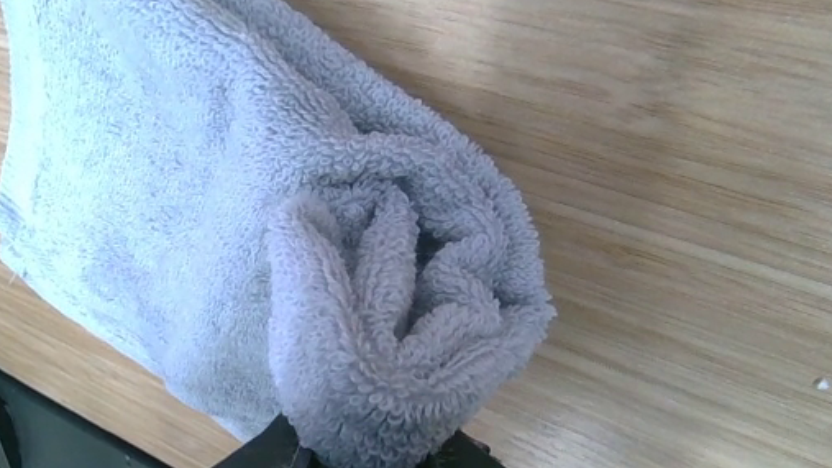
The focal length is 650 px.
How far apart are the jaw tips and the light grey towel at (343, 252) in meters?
0.039 metres
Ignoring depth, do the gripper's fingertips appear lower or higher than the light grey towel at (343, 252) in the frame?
lower
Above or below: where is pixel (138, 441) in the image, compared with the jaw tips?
below
